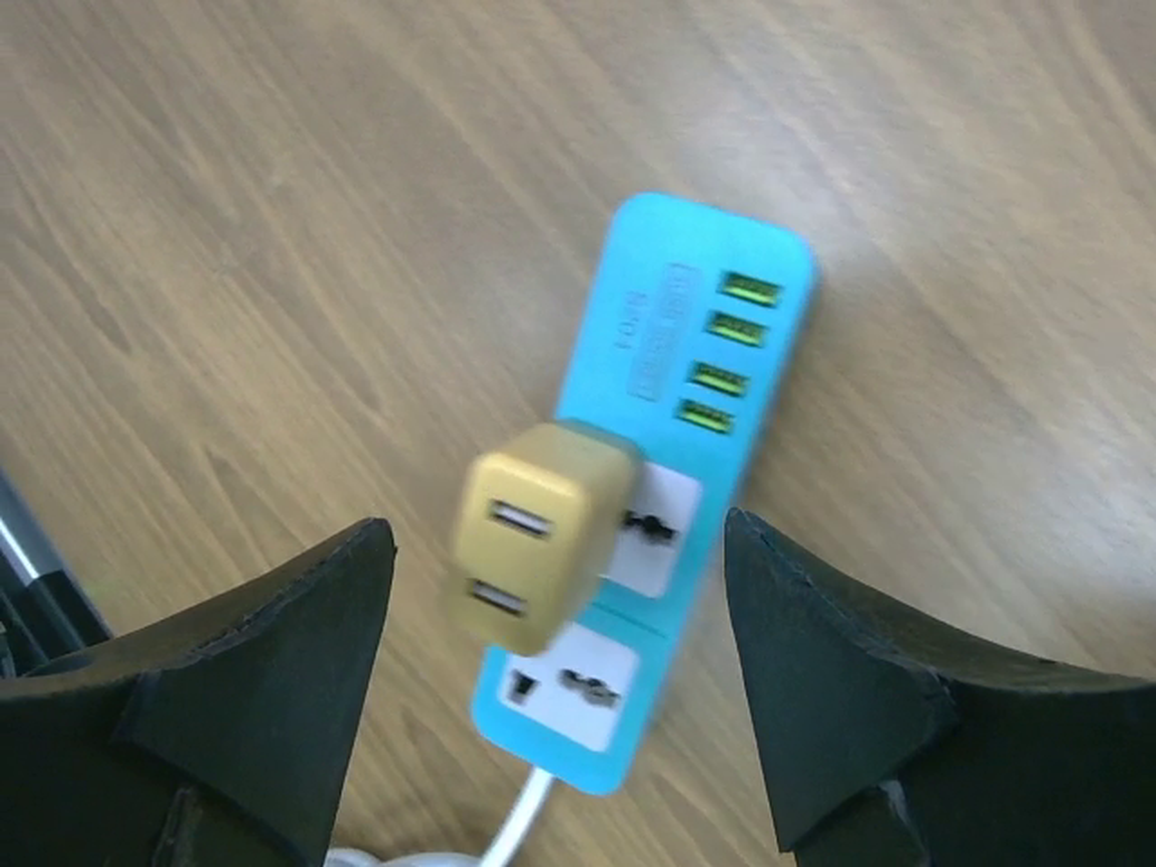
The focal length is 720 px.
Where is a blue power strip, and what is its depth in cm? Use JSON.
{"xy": [699, 298], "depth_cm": 16.4}
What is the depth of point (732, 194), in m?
0.19
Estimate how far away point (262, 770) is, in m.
0.09
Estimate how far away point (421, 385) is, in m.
0.23
